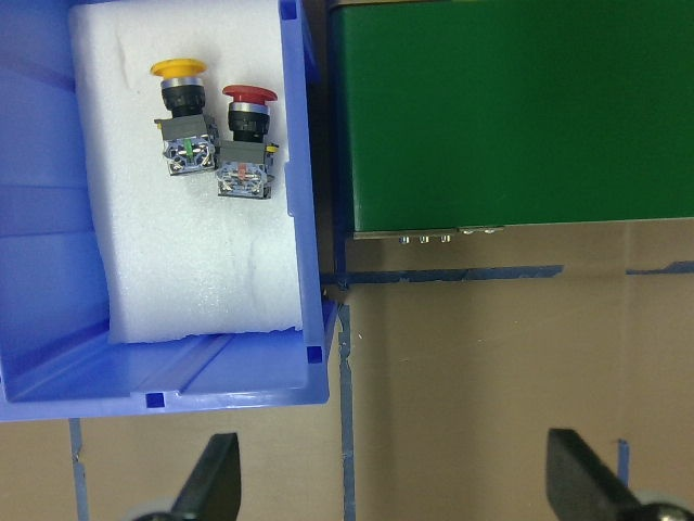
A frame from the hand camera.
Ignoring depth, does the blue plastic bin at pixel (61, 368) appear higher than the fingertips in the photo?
yes

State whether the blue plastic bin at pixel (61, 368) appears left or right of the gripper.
left

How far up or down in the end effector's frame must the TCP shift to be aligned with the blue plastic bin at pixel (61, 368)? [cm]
down by 3.8 cm

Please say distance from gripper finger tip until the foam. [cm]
27.5 cm

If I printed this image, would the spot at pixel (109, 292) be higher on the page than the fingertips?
yes

